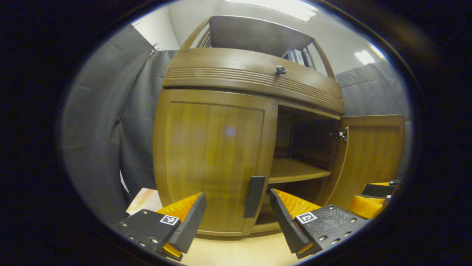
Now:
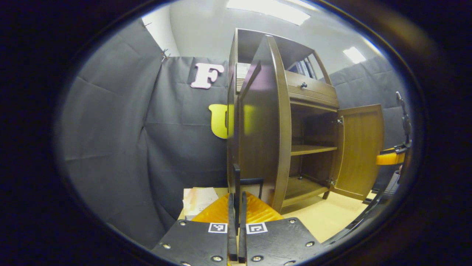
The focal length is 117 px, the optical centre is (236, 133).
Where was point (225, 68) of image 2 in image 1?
hidden
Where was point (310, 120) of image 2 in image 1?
[302, 127]
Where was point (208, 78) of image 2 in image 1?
hidden
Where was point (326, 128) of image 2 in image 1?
[323, 141]
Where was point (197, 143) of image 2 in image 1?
hidden
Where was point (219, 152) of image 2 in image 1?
hidden
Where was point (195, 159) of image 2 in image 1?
hidden
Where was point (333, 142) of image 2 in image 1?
[329, 163]
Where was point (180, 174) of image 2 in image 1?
[149, 171]
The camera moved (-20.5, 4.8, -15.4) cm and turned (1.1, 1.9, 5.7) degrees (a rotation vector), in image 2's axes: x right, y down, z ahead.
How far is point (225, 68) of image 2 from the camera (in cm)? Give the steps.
In image 1: hidden, so can't triangulate
Estimated depth ≈ 97.0 cm
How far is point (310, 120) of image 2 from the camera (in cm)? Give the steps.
In image 1: (302, 127)
Lens distortion: too large to triangulate
Estimated depth ≈ 73.5 cm
